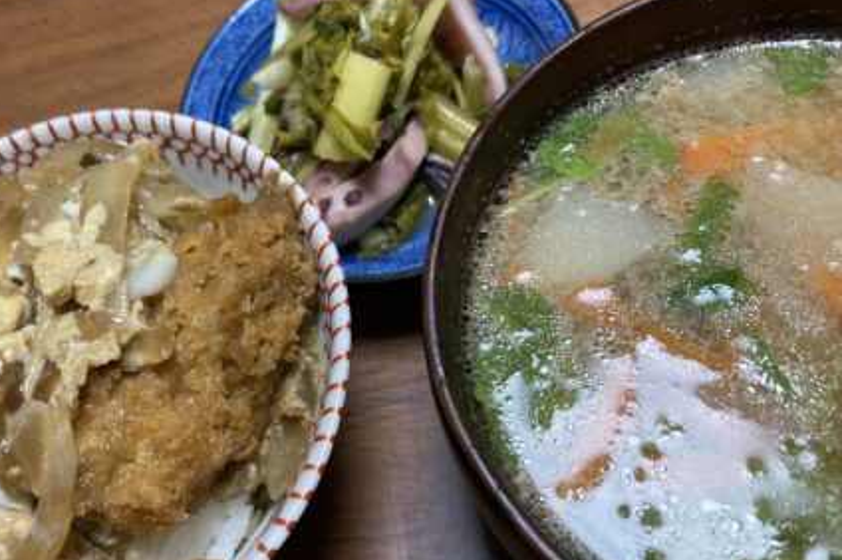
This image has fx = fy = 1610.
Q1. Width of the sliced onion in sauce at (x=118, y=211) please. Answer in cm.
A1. roughly 1.2 centimeters

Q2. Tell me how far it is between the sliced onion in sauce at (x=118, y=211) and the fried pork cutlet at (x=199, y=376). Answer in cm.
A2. roughly 5.0 centimeters

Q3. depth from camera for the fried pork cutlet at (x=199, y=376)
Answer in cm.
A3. roughly 39.0 centimeters

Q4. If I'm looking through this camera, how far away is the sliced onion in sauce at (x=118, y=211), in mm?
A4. roughly 408 millimeters

